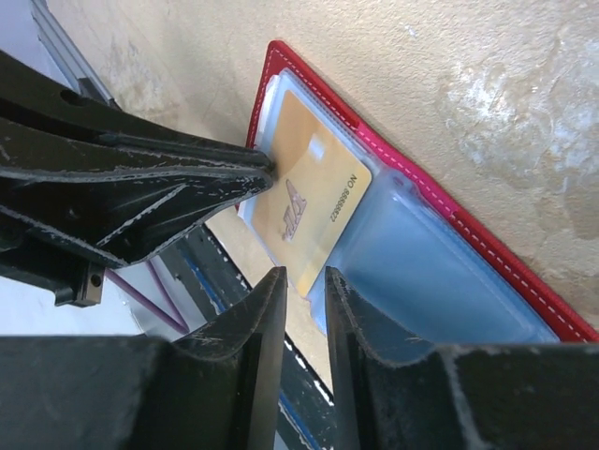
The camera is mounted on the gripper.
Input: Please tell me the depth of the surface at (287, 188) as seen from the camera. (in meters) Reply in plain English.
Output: The depth of the surface at (287, 188) is 0.168 meters.
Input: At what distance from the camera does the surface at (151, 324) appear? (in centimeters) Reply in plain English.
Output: The distance between the lens and the surface at (151, 324) is 62.6 centimeters.
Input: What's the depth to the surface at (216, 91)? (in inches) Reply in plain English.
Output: Along the camera's viewing axis, the surface at (216, 91) is 7.9 inches out.
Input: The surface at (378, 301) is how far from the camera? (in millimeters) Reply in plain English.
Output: The distance from the camera to the surface at (378, 301) is 141 millimeters.
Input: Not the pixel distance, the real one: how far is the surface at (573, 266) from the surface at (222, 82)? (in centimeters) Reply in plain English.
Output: From the surface at (573, 266) to the surface at (222, 82) it is 17.5 centimeters.
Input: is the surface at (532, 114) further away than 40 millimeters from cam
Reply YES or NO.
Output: YES
